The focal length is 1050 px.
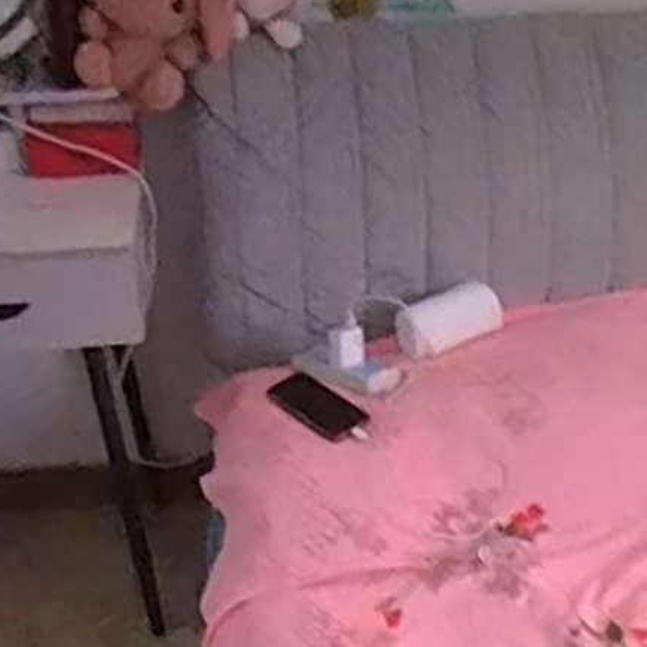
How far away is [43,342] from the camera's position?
150.2cm

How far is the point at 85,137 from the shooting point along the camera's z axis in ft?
5.040

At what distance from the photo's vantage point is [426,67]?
165.1cm

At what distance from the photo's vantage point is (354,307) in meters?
1.590

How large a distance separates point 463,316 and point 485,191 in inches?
8.13

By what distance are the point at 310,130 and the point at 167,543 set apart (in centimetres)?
74.9

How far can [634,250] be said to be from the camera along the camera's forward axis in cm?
165.7

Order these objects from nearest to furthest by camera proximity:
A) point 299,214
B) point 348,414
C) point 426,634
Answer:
point 426,634 < point 348,414 < point 299,214

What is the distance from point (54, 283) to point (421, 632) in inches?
26.04

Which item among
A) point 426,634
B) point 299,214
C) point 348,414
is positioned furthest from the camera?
point 299,214

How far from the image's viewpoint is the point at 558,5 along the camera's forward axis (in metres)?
1.710

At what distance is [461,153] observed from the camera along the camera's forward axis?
1.655m

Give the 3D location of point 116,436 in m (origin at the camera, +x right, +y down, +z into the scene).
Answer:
(-0.354, 0.194, 1.787)

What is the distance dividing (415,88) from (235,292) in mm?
432

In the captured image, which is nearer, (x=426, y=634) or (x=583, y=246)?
(x=426, y=634)

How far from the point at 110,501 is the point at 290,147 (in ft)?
2.285

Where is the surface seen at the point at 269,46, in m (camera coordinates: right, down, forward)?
(-0.076, -0.390, 1.488)

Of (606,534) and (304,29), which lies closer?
(606,534)

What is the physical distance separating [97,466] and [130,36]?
30.80 inches

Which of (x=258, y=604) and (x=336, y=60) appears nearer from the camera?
(x=258, y=604)

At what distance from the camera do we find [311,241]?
5.295 ft

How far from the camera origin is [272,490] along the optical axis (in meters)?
1.424

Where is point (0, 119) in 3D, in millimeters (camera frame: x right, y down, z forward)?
(-447, -282, 1449)
